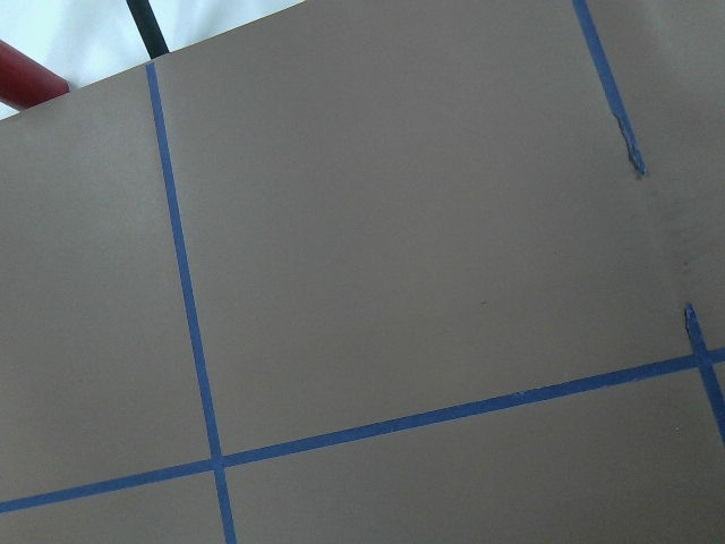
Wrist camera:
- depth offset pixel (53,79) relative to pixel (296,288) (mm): 182
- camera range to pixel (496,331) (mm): 426
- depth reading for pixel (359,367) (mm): 448
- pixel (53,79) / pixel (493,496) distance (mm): 684
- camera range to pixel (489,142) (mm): 447
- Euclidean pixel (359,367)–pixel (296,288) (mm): 90
